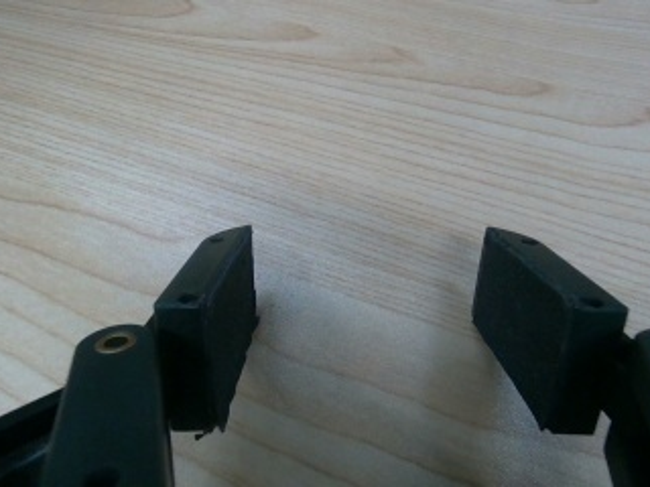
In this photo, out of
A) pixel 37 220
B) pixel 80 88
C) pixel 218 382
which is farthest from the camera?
pixel 80 88

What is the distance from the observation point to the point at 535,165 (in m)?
0.133

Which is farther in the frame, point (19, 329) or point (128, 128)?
point (128, 128)

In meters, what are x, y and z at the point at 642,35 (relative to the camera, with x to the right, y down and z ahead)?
(0.117, -0.077, 0.162)

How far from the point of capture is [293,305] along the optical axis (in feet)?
0.365

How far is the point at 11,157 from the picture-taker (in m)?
0.136

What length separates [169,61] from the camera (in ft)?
0.516

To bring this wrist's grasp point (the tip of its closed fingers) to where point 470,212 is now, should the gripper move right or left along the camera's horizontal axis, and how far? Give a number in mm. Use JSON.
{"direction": "right", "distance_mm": 33}

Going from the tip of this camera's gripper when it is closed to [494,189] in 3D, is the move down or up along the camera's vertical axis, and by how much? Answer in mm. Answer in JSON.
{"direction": "up", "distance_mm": 22}

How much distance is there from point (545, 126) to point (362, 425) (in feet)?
0.354

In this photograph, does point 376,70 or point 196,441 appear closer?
point 196,441

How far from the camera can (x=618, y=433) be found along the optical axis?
64mm

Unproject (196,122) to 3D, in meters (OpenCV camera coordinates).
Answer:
(-0.042, -0.039, 0.143)

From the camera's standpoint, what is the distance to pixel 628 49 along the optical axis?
159mm

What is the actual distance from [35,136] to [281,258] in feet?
0.304

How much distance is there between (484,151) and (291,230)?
6.5 centimetres

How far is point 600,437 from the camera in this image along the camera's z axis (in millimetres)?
89

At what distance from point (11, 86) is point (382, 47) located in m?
0.132

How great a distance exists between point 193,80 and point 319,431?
12.1 cm

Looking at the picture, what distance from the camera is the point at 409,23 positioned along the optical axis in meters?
0.167

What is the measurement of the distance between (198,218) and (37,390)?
0.056m

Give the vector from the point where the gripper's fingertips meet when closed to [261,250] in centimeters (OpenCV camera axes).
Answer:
(-2.5, -0.5, 0.7)

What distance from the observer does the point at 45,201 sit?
5.01 inches

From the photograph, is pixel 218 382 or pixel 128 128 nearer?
pixel 218 382

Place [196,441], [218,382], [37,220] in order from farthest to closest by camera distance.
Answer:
[37,220], [196,441], [218,382]

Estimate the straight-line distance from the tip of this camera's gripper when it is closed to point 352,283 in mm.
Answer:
4

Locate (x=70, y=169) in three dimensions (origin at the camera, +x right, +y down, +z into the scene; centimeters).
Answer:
(-7.8, -2.3, 13.4)
